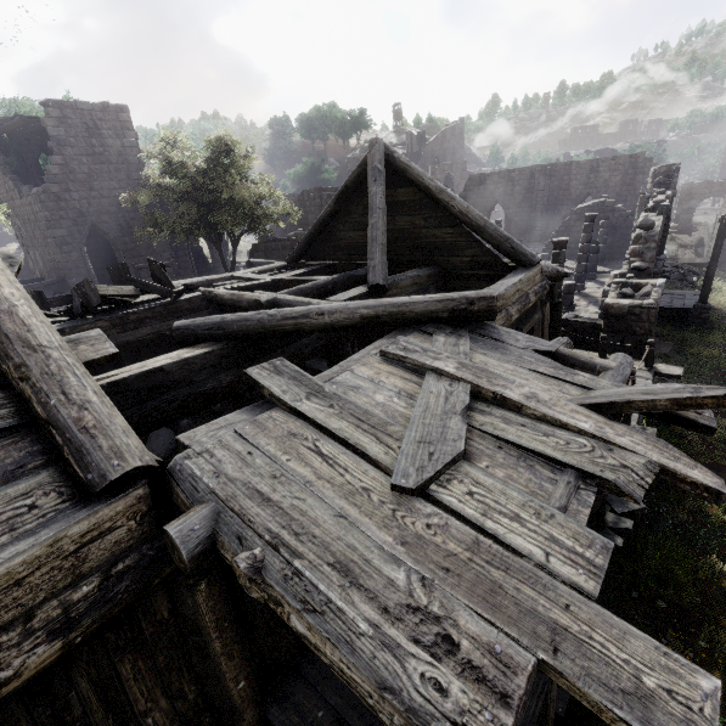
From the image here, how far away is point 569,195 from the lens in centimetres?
3688

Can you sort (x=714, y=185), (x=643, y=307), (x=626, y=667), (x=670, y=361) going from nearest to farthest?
1. (x=626, y=667)
2. (x=643, y=307)
3. (x=670, y=361)
4. (x=714, y=185)

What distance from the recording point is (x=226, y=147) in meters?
18.6

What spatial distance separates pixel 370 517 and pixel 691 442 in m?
11.8

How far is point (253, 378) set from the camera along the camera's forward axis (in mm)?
3865

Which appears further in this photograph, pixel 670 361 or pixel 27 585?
pixel 670 361

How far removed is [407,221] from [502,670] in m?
10.5

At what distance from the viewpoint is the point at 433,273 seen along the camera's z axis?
10.4 m

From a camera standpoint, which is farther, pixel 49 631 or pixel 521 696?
pixel 49 631

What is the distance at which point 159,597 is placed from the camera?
2.97 metres

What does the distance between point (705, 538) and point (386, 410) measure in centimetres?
852

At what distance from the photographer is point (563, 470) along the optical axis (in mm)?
3158

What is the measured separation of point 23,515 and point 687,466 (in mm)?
4932

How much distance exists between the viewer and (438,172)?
66142mm

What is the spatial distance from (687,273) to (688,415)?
103ft

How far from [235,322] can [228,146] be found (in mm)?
17228

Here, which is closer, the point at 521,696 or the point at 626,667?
the point at 521,696

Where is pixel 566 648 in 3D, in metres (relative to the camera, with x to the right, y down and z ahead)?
(1.05, 1.48, 1.99)

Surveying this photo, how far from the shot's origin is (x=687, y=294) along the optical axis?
2017 cm

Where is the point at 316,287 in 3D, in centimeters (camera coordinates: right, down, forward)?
(-112, -181, 945)

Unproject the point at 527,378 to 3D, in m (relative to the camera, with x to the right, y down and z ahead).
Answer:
(1.86, 0.19, 4.43)

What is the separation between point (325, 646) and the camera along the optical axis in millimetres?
2052

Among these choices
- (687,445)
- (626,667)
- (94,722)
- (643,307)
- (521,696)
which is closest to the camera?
(521,696)
